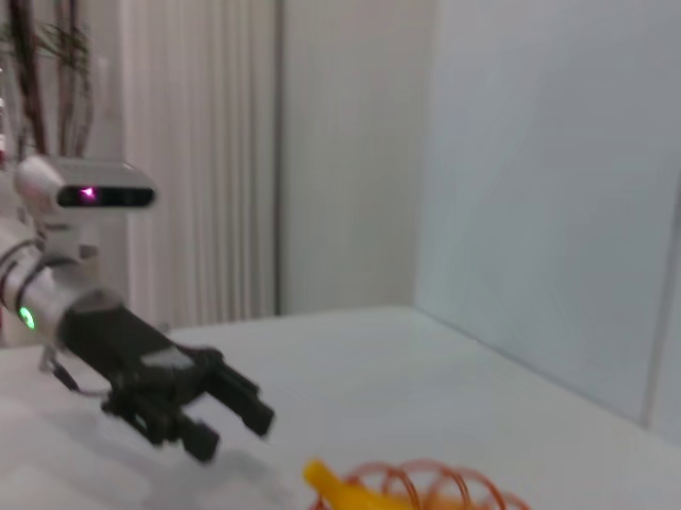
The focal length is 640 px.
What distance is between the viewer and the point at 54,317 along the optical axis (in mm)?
446

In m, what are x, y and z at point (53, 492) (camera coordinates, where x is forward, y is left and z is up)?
(0.449, 0.203, -0.163)

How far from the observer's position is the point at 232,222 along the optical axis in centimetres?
175.9

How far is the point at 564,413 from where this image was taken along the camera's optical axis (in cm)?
58.1

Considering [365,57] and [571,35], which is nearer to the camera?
[571,35]

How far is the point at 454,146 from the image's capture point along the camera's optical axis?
2.610ft

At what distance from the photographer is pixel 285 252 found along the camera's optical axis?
70.43 inches

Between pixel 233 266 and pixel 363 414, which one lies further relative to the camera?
pixel 233 266

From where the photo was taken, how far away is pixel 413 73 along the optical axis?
1083 mm

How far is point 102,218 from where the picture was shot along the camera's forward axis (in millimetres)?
474

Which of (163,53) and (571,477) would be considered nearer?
(571,477)

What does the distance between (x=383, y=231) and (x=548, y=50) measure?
61.0 centimetres

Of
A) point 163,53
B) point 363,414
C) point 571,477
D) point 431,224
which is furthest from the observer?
point 163,53

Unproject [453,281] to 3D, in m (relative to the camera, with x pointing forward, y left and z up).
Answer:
(0.812, -0.134, -0.031)

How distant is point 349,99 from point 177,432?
104.7 centimetres

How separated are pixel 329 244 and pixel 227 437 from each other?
96.7 cm

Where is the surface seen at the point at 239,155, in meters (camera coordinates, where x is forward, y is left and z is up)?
(1.712, 0.286, 0.268)

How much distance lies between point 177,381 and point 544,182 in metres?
0.42

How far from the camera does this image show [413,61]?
1082 mm

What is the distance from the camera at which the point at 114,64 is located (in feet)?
5.23

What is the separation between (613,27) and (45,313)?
1.695ft

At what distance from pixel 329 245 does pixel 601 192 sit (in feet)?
3.06

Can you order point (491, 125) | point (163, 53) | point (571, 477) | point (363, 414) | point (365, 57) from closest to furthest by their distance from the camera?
1. point (571, 477)
2. point (363, 414)
3. point (491, 125)
4. point (365, 57)
5. point (163, 53)
